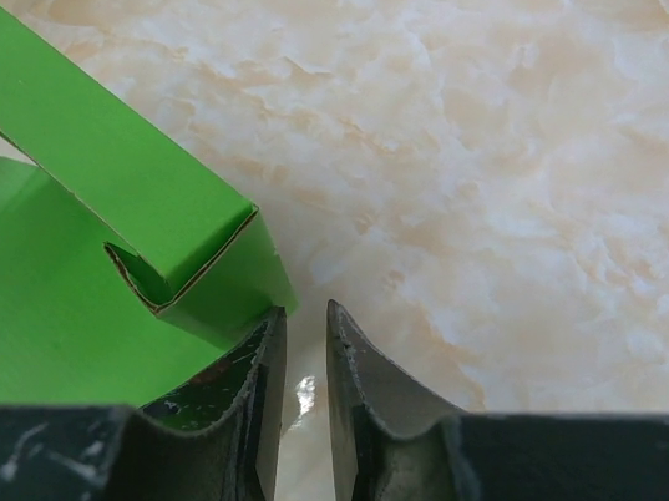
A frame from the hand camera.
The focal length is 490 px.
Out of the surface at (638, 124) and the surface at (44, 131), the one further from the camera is the surface at (638, 124).
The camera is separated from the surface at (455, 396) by 19cm.
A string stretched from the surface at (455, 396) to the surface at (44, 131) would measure 17cm.
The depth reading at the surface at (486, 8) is 25cm.
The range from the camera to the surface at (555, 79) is 23cm.
